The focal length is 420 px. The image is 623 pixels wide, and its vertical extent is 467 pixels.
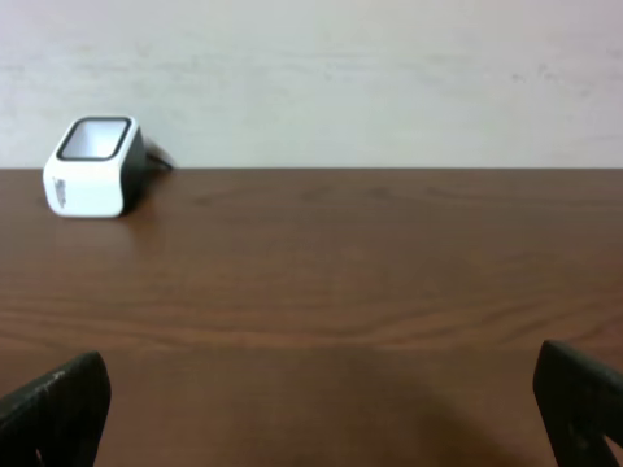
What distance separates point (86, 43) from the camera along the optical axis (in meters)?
0.523

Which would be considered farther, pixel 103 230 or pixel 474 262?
pixel 103 230

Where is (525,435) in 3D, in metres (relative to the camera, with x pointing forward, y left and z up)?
(0.256, -0.131, -0.124)

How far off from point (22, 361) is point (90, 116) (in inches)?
14.88

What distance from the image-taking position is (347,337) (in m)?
0.326

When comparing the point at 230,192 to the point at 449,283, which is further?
the point at 230,192

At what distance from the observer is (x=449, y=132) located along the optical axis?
589 millimetres

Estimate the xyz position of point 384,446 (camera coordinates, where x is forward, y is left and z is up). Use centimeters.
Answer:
(25.0, -4.4, -12.7)

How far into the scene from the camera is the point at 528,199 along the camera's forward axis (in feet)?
1.745

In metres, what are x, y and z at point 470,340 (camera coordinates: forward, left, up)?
(0.324, -0.123, -0.083)

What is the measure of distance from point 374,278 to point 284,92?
0.297 metres

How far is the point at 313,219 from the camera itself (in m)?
0.482

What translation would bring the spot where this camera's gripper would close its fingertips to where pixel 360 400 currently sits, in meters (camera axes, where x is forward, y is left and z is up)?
(0.182, -0.032, -0.075)

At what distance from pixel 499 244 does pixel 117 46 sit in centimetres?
51.2

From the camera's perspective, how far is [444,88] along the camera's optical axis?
0.557 metres

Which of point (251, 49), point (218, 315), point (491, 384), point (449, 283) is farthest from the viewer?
point (251, 49)

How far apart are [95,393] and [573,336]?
350mm

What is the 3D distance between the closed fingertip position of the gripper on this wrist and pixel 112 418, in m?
0.228

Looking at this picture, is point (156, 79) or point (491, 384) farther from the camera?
point (156, 79)

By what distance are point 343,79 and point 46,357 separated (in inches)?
17.59

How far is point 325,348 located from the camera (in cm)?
31.7

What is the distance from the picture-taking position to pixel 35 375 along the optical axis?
0.293 metres

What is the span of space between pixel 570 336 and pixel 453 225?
17.8 centimetres

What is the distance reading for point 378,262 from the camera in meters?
0.412

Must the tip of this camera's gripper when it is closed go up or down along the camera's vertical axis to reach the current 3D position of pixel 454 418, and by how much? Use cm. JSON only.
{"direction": "down", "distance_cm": 8.3}

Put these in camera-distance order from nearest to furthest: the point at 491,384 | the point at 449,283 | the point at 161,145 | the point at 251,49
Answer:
1. the point at 491,384
2. the point at 449,283
3. the point at 251,49
4. the point at 161,145

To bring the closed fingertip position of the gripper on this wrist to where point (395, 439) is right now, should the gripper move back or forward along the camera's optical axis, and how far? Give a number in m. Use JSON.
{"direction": "forward", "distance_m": 0.159}
